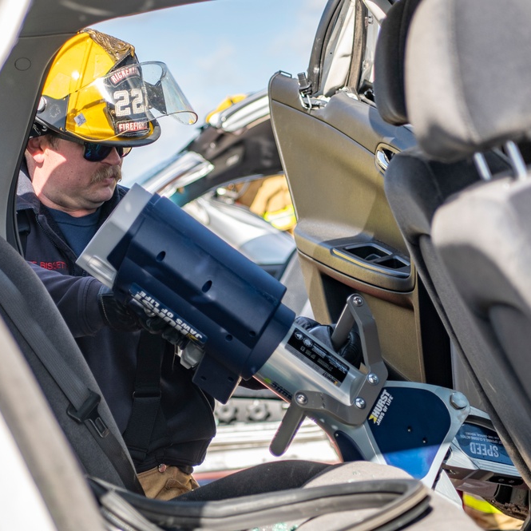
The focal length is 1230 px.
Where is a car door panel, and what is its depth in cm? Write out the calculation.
Pixel: (355, 223)
Endpoints: (281, 73), (415, 379)
Span in the image = √((415 - 281)² + (379 - 73)²) = 334 px
True span ≈ 79.7 cm
Distance = focal length × true span / span in the image = 1230 × 79.7 / 334 = 293.5 cm
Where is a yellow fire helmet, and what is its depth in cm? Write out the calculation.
Pixel: (108, 93)
Endpoints: (44, 87), (189, 105)
Span in the image = √((189 - 44)² + (105 - 87)²) = 146 px
True span ≈ 31.3 cm
Distance = focal length × true span / span in the image = 1230 × 31.3 / 146 = 263.7 cm
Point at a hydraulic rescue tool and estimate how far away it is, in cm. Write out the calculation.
Pixel: (285, 348)
Endpoints: (100, 230), (515, 485)
Span in the image = √((515 - 100)² + (485 - 230)²) = 487 px
True span ≈ 84.7 cm
Distance = focal length × true span / span in the image = 1230 × 84.7 / 487 = 213.9 cm
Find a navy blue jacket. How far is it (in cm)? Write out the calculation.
Pixel: (112, 342)
Endpoints: (18, 179), (198, 464)
Span in the image = √((198 - 18)² + (464 - 179)²) = 337 px
True span ≈ 69.5 cm
Distance = focal length × true span / span in the image = 1230 × 69.5 / 337 = 253.7 cm
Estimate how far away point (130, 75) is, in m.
2.580
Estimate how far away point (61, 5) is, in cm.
215.6
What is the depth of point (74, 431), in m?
1.920
